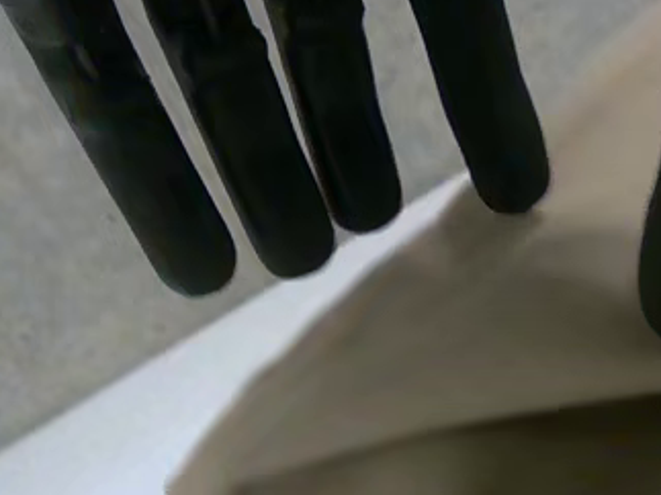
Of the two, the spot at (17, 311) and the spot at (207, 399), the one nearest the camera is the spot at (207, 399).
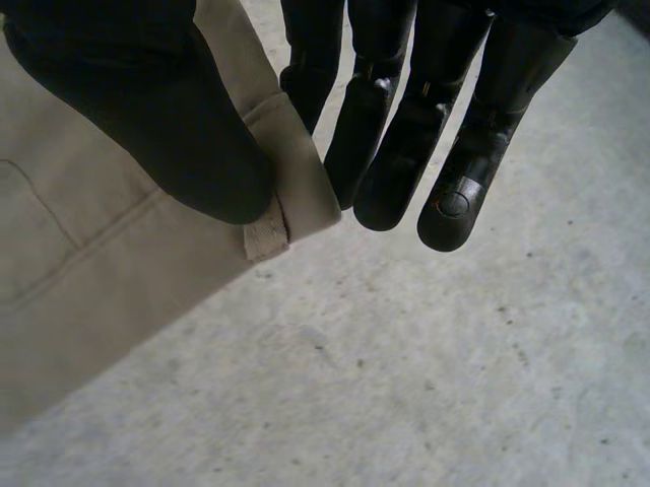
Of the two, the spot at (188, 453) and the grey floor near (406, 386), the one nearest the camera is the spot at (188, 453).
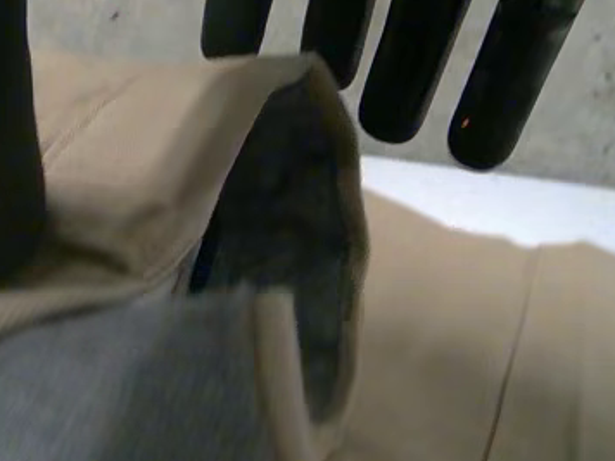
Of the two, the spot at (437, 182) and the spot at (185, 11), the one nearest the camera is the spot at (437, 182).
